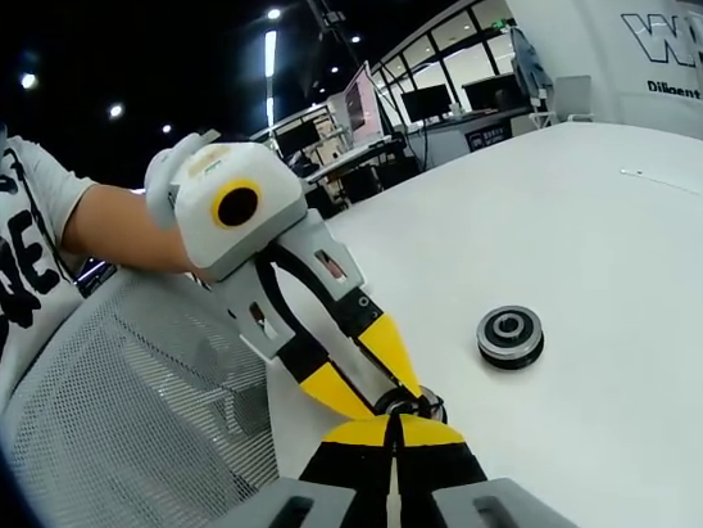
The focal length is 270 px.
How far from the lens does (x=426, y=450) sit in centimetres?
6.8

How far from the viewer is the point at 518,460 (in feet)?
0.284

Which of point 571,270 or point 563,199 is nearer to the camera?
point 571,270

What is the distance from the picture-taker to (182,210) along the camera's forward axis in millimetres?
112

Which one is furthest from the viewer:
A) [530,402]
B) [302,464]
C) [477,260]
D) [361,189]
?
[361,189]

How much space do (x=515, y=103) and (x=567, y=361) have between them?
238.1 cm

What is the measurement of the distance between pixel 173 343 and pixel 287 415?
128 mm

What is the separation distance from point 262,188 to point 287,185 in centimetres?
1.6

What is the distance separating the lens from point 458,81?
2825mm

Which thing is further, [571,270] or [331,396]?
[571,270]

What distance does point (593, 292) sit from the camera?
141mm

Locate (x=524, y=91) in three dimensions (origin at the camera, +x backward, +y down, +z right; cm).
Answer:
(-153.1, -143.3, 130.5)

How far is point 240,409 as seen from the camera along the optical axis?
20.6 centimetres

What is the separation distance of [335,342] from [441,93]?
2.576 metres

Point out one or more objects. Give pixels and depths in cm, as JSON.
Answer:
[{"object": "wheel", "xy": [418, 402], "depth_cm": 12.8}]

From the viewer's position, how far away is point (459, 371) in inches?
6.00

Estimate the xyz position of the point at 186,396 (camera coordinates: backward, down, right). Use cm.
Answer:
(-17.6, 10.4, -14.1)

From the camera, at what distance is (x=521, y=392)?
11.8 cm
